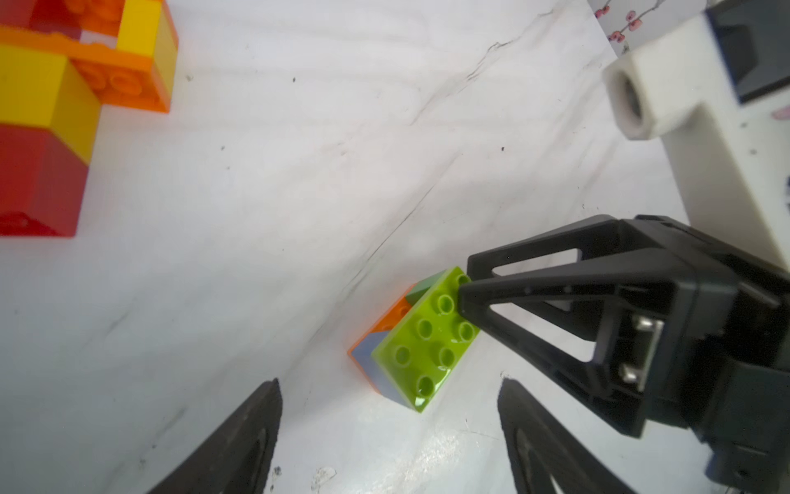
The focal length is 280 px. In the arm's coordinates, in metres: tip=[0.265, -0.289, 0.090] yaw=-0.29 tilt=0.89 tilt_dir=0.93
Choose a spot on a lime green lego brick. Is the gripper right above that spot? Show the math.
Lime green lego brick: pixel (421, 350)
Spot straight below the gripper: (338, 377)
Gap right in the picture ≈ 0.024 m
Gap up in the picture ≈ 0.013 m
Picture right, in the arm's axes = (cos(yaw), sin(yaw)) = (cos(-0.29), sin(-0.29)) = (0.958, -0.286)
Picture up, in the arm's axes = (-sin(yaw), cos(yaw)) = (0.286, 0.958)
Move = gap right * picture right + gap up * picture up = 0.024 * (0.958, -0.286) + 0.013 * (0.286, 0.958) = (0.027, 0.006) m
Goal = tip + move = (0.265, -0.289) + (0.027, 0.006) = (0.292, -0.283) m
Length of the move = sqrt(0.027^2 + 0.006^2) = 0.028 m
Lined up (within 0.02 m)? 0.028 >= 0.02, so no
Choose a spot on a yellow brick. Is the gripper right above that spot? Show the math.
Yellow brick: pixel (141, 17)
Spot straight below the gripper: (338, 377)
Gap right in the picture ≈ -0.129 m
Gap up in the picture ≈ 0.177 m
Picture right, in the arm's axes = (cos(yaw), sin(yaw)) = (cos(-0.29), sin(-0.29)) = (0.958, -0.286)
Picture up, in the arm's axes = (-sin(yaw), cos(yaw)) = (0.286, 0.958)
Move = gap right * picture right + gap up * picture up = -0.129 * (0.958, -0.286) + 0.177 * (0.286, 0.958) = (-0.073, 0.206) m
Goal = tip + move = (0.265, -0.289) + (-0.073, 0.206) = (0.192, -0.083) m
Length of the move = sqrt((-0.073)^2 + 0.206^2) = 0.219 m
Lined up (within 0.02 m)? 0.219 >= 0.02, so no
